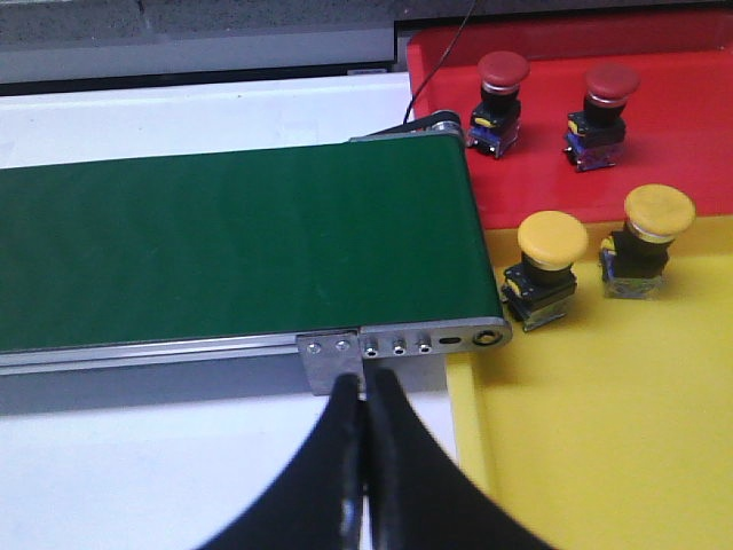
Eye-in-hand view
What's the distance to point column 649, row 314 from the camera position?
36.7 cm
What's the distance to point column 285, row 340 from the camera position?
29.9 cm
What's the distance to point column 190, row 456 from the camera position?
33.2 cm
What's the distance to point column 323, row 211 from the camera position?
34.9 cm
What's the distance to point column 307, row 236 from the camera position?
33.7 cm
